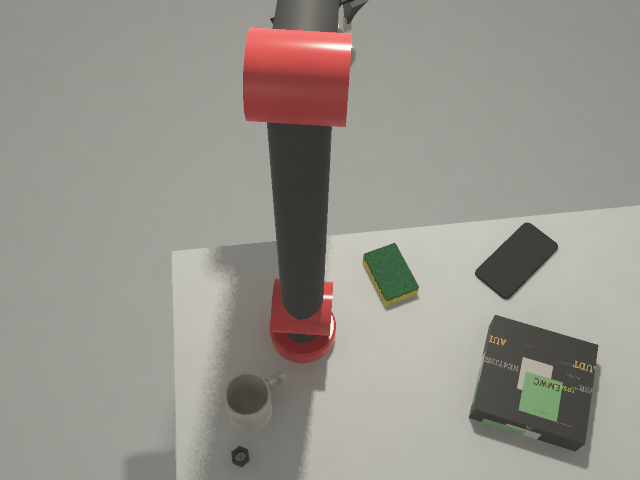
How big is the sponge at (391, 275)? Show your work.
True size ≈ 10.1 cm
Opposite edges: (378, 248), (403, 298)
Size in the image = √((403 - 378)² + (298 - 248)²) = 56 px
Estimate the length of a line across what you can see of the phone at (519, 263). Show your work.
True size ≈ 7.4 cm
Opposite edges: (501, 245), (531, 275)
Size in the image = √((531 - 501)² + (275 - 245)²) = 42 px
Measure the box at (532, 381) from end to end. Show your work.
True size ≈ 17.3 cm
Opposite edges: (480, 366), (590, 399)
Size in the image = √((590 - 480)² + (399 - 366)²) = 115 px
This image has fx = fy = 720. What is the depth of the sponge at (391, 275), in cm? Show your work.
Distance from the camera = focal length · true size / size in the image = 720 · 10.1 / 56 = 129.9 cm
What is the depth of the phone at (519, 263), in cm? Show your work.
Distance from the camera = focal length · true size / size in the image = 720 · 7.4 / 42 = 126.9 cm
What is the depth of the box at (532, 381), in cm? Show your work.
Distance from the camera = focal length · true size / size in the image = 720 · 17.3 / 115 = 108.3 cm
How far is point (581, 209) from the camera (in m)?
2.226
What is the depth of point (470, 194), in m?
2.247
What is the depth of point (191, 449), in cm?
110.9
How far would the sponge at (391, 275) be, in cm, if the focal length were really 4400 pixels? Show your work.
Distance from the camera = focal length · true size / size in the image = 4400 · 10.1 / 56 = 793.6 cm
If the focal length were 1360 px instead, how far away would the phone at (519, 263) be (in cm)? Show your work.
Distance from the camera = focal length · true size / size in the image = 1360 · 7.4 / 42 = 239.6 cm
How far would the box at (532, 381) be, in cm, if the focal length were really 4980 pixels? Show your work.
Distance from the camera = focal length · true size / size in the image = 4980 · 17.3 / 115 = 749.2 cm
